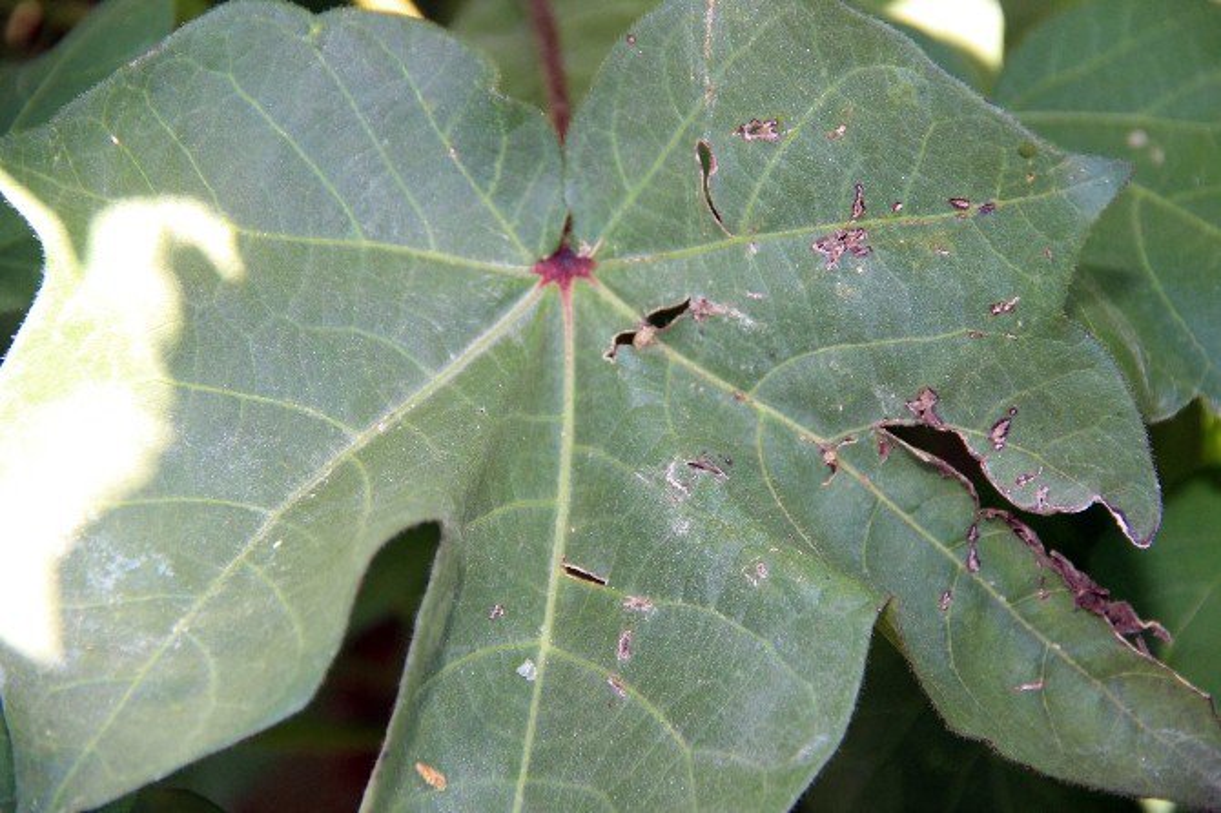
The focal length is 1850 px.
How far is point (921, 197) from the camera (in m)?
0.210
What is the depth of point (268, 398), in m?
0.204
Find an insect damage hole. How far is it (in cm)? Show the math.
Pixel: (707, 179)
Endpoints: (700, 139), (726, 234)
Size in the image = √((726 - 700)² + (234 - 139)²) = 98 px
Actual size ≈ 1.2 cm
Distance from the camera = focal length × actual size / size in the image = 1850 × 1.2 / 98 = 22.7 cm
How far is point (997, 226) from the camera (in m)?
0.209
